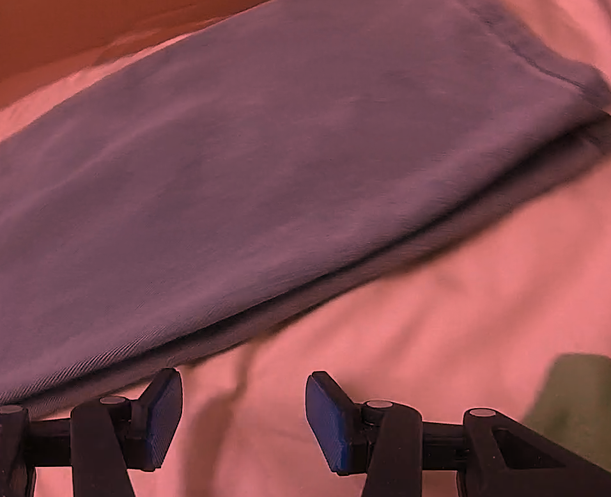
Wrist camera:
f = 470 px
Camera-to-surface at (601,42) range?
about 8.1 inches
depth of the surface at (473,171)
about 7.2 inches
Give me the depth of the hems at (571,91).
about 6.8 inches
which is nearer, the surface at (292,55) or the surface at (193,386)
the surface at (193,386)
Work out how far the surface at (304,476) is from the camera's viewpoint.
about 6.4 inches
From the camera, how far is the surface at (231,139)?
about 9.7 inches
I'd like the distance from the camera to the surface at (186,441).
about 7.0 inches
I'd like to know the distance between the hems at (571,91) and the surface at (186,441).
about 8.6 inches
